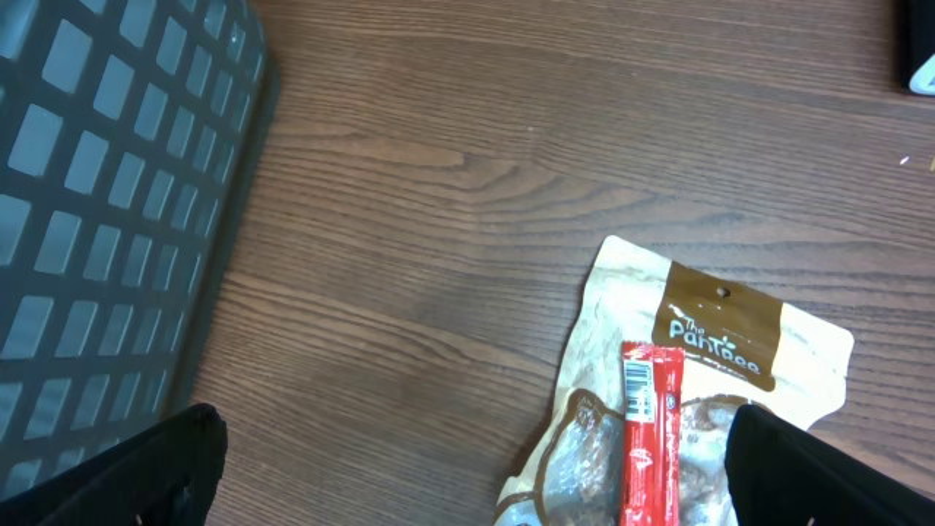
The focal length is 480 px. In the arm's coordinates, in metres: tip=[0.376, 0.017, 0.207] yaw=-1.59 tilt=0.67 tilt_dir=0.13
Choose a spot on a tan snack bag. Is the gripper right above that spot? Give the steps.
Tan snack bag: pixel (767, 352)
Where the gripper would land: (508, 386)
Gap right in the image: about 0.151 m
Gap up in the image: about 0.021 m
Image right, in the arm's axes = (cos(yaw), sin(yaw)) = (cos(-1.59), sin(-1.59)) = (-0.019, -1.000)
Image up, in the arm's axes = (-sin(yaw), cos(yaw)) = (1.000, -0.019)
Move = gap right * image right + gap up * image up = 0.151 * (-0.019, -1.000) + 0.021 * (1.000, -0.019) = (0.018, -0.151) m
Target = tip + move = (0.376, 0.017) + (0.018, -0.151) = (0.394, -0.134) m
Distance to move = sqrt(0.018^2 + (-0.151)^2) = 0.152 m
Lined up (within 0.02 m)? 0.152 >= 0.02, so no
